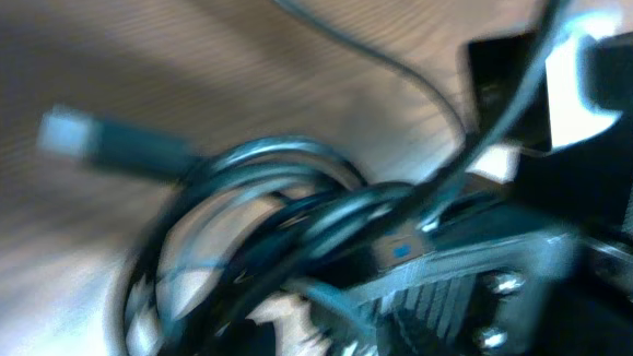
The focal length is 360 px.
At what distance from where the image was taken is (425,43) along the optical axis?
39.5 centimetres

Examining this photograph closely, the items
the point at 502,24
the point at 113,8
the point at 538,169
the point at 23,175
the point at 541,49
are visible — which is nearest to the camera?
the point at 541,49

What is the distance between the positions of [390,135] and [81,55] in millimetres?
255

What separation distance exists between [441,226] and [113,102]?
0.192 meters

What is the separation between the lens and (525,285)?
0.107 meters

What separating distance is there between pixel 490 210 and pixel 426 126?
28.7 centimetres

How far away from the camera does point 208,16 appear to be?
0.244 metres

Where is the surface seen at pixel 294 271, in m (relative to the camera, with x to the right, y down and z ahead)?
(-0.006, 0.027, 0.102)

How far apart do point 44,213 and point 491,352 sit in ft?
0.697

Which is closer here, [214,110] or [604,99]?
[604,99]

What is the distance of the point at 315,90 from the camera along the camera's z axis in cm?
29.6

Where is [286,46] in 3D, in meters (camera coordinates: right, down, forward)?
(-0.023, -0.104, 0.282)

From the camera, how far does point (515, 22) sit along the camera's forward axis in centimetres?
47.8

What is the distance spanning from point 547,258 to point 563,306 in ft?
0.063

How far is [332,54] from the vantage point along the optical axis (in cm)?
31.0

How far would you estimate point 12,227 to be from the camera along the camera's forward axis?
6.84 inches

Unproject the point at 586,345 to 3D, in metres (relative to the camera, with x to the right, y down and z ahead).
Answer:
(0.084, 0.052, 0.107)

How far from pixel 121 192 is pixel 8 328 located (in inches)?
3.23

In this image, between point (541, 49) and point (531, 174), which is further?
point (531, 174)

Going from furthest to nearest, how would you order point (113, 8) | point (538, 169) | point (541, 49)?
point (113, 8) → point (538, 169) → point (541, 49)

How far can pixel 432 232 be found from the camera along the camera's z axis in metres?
0.105

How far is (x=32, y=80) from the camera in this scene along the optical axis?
0.602ft
